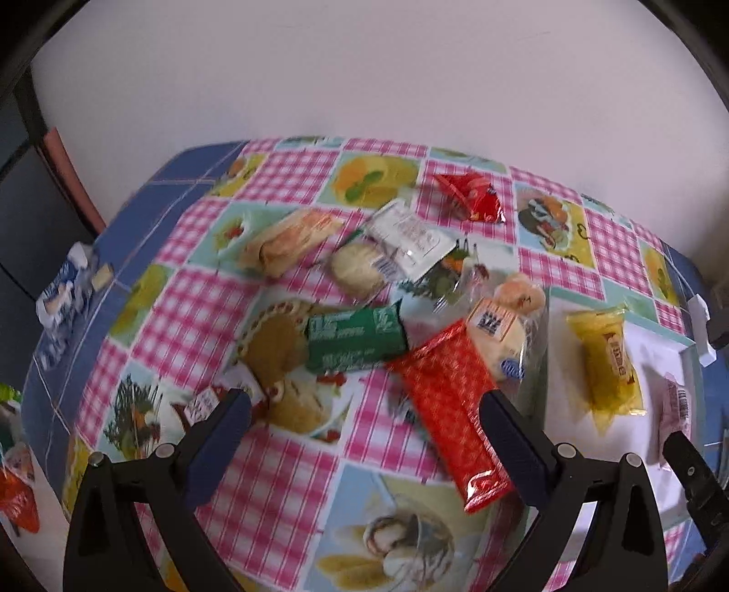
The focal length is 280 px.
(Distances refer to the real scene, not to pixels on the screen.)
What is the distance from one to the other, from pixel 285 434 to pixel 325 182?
1.000 feet

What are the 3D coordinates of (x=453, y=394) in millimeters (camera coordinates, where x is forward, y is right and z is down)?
(165, 57, 52)

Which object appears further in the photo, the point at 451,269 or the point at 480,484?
the point at 451,269

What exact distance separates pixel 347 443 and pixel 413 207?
25.8 centimetres

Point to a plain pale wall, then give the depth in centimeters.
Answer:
(365, 73), 29.8 centimeters

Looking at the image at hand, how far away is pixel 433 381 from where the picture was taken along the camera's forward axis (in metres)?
0.17

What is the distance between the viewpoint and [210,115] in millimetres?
406

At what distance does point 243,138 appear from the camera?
0.45 m

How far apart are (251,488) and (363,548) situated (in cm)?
9.4

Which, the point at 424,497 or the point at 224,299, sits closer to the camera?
the point at 424,497

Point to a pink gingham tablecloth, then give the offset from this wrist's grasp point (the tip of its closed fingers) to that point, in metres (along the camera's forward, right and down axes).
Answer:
[292,460], offset (0.051, -0.052, 0.075)

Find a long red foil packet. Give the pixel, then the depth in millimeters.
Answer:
[449, 405], 162 millimeters

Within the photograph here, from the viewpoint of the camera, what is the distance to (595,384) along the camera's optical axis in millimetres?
168

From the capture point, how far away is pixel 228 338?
0.23 m

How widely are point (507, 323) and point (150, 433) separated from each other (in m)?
0.32

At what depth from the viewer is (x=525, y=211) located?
29.7 centimetres

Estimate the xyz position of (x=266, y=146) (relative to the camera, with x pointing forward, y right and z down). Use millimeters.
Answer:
(402, -167, -288)

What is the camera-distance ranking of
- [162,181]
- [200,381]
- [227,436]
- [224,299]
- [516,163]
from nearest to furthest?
1. [227,436]
2. [200,381]
3. [224,299]
4. [516,163]
5. [162,181]

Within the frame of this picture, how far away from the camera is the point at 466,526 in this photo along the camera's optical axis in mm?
148

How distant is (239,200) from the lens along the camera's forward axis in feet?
1.12

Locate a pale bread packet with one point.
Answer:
(292, 242)

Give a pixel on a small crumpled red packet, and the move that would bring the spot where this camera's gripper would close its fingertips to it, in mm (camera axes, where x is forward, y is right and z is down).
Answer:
[472, 196], offset (117, 109, -151)

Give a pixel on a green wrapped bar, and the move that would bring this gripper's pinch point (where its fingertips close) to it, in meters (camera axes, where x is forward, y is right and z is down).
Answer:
(353,339), offset (0.071, -0.007, -0.015)
